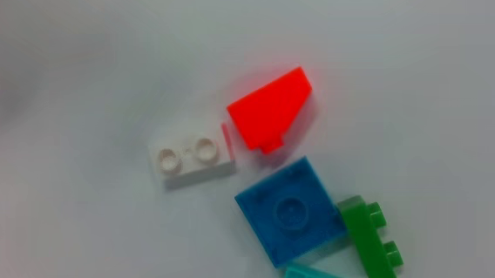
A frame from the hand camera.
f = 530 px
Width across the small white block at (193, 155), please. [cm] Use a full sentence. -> The breadth of the small white block at (193, 155) is about 3.2 centimeters.
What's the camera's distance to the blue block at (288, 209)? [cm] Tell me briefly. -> The blue block at (288, 209) sits 20.1 centimeters from the camera.
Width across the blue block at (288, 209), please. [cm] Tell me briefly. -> The blue block at (288, 209) measures 3.0 centimeters across.
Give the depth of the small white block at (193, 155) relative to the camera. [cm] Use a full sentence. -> The small white block at (193, 155) has a depth from the camera of 20.5 centimeters.
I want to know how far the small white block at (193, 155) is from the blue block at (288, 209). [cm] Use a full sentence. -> In the real scene, the small white block at (193, 155) and the blue block at (288, 209) are separated by 4.2 centimeters, point to point.
